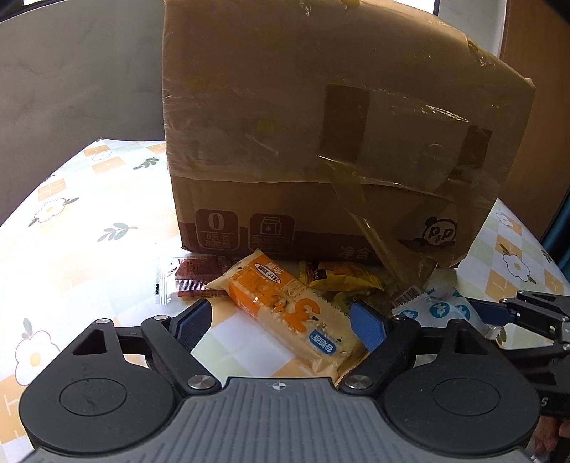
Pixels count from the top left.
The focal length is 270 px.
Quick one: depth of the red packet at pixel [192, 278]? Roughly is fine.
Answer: 22 centimeters.
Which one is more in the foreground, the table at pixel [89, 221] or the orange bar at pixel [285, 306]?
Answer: The orange bar.
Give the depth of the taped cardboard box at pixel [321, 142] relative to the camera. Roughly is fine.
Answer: 16 centimeters.
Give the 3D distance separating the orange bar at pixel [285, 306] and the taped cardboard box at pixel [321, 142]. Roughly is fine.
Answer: 11 centimeters.
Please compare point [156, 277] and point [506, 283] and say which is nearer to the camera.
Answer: Point [156, 277].
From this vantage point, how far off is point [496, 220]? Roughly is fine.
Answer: 36 centimeters.
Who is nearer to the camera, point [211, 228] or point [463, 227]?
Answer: Point [463, 227].
